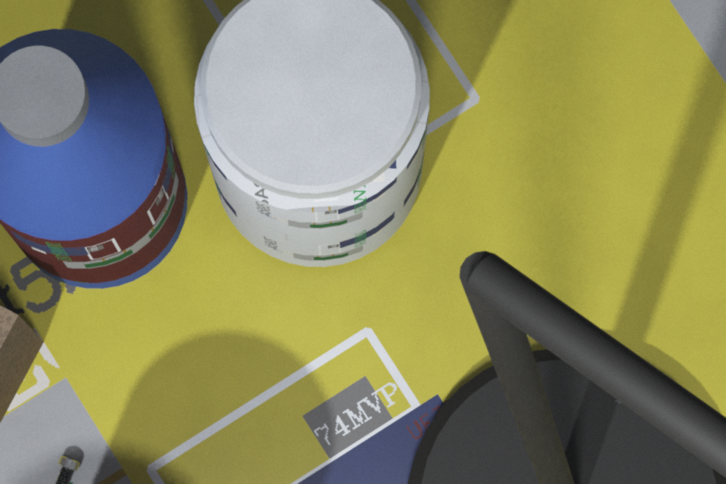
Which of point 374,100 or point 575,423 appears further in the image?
point 575,423

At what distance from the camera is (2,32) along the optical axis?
3.348 feet

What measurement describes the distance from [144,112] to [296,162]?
0.179 ft

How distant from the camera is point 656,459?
0.975m

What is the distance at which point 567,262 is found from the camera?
3.299 ft

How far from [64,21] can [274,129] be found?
0.605 feet

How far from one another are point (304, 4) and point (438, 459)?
0.643ft

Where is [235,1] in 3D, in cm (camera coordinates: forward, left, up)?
(102.3, 5.0, 9.4)

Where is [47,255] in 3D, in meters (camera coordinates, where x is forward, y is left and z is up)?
(0.935, 0.113, -0.005)

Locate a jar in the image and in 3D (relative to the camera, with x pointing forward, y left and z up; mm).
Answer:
[314,125], at (867, 16, 39)

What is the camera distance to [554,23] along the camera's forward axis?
102.1 centimetres

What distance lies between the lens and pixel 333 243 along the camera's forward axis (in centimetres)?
94.9

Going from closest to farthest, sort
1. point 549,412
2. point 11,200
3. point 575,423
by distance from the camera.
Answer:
point 549,412 → point 11,200 → point 575,423

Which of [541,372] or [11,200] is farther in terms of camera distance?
[541,372]

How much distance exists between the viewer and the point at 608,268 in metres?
1.005

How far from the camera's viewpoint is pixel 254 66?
2.855 feet

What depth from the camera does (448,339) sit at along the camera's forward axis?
1.001 meters
